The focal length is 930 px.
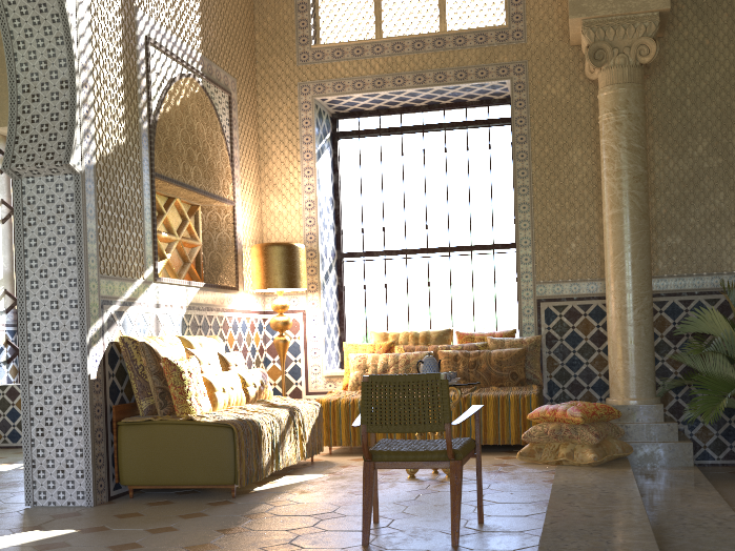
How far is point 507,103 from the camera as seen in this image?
14.0m

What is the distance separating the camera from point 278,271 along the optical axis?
12.4 metres

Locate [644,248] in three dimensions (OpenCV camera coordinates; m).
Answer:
(3.45, -0.33, 11.59)

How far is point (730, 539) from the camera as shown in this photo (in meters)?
6.96

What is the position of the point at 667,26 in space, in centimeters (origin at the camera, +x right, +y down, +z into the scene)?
(398, -329, 1252)

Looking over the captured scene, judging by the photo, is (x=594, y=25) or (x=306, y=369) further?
(x=306, y=369)

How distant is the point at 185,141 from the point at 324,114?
11.1 ft

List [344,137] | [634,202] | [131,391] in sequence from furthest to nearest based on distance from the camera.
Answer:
[344,137]
[634,202]
[131,391]

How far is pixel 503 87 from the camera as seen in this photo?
13.4 metres

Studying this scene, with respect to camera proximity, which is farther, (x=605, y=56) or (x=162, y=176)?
(x=605, y=56)

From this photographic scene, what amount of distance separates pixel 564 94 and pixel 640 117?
54.8 inches

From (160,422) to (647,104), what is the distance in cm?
771

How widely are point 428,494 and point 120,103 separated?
501 centimetres

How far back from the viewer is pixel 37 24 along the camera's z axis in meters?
8.86

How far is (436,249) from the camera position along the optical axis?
14018 millimetres

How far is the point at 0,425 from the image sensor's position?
1447cm

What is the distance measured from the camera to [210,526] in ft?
24.4

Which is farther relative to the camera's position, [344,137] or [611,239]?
[344,137]

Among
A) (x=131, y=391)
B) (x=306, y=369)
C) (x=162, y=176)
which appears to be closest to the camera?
(x=131, y=391)

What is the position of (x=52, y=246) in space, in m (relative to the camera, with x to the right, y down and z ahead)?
(-2.95, -0.26, 8.82)

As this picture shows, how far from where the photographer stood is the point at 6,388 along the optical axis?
14472 millimetres

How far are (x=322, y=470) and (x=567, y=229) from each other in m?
4.83

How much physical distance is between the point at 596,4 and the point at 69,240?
6.97m
